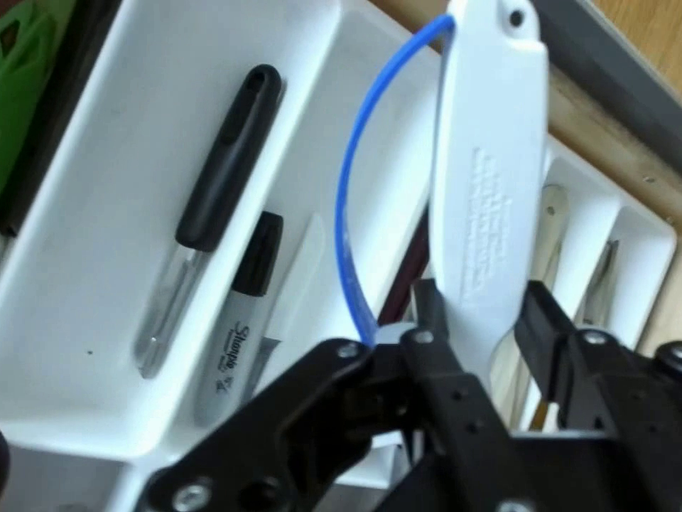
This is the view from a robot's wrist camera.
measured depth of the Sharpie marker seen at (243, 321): 32 cm
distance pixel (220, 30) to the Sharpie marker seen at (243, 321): 17 cm
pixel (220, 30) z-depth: 29 cm
